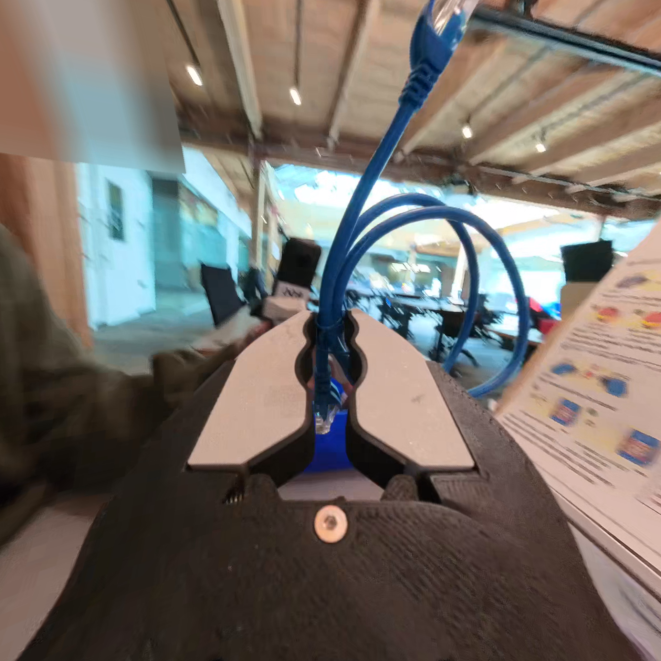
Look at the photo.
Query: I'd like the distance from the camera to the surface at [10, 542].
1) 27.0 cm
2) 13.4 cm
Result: 1
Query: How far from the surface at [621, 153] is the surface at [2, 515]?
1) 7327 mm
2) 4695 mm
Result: 1
